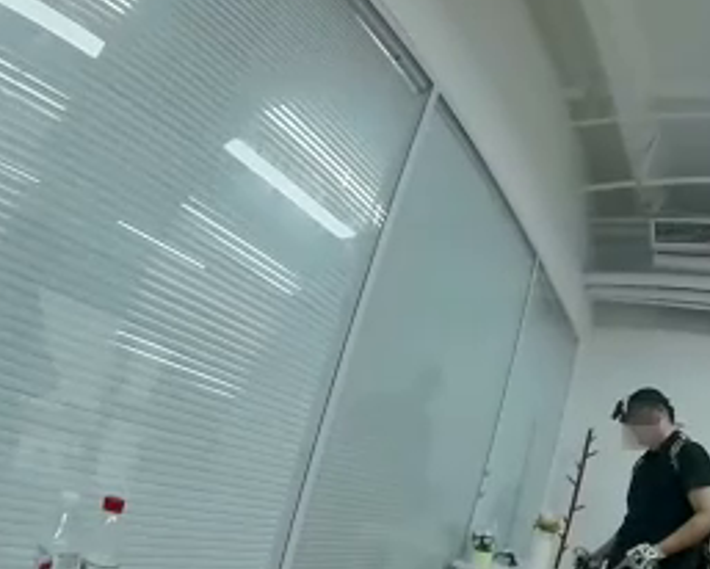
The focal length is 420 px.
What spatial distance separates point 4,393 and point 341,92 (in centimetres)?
105.0

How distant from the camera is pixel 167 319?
0.810m

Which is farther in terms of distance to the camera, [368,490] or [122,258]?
[368,490]

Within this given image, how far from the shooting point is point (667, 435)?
1440 mm

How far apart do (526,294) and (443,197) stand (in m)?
0.822

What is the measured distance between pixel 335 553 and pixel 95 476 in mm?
714

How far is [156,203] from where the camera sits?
0.819 m

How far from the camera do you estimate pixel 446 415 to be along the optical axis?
1.476 m

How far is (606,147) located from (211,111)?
262.2 cm

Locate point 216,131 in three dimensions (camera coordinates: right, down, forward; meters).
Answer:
(-0.291, -0.338, 0.924)

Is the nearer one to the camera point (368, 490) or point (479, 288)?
point (368, 490)

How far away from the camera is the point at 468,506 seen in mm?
1598

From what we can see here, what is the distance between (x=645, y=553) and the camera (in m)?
1.087

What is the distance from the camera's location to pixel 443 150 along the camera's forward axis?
1532 millimetres

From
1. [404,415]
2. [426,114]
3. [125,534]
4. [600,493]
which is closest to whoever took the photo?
[125,534]

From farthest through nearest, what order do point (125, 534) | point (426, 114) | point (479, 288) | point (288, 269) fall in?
point (479, 288)
point (426, 114)
point (288, 269)
point (125, 534)

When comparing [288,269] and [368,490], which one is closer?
[288,269]

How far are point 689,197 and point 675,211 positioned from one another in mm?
143

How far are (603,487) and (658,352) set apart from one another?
107.6cm

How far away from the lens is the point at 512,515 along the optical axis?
197.0cm

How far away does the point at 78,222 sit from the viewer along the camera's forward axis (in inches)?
27.98

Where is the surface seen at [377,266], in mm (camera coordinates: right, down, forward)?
(62, -52, 1224)

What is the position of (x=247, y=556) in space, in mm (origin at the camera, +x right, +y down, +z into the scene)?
(-281, 637, 847)
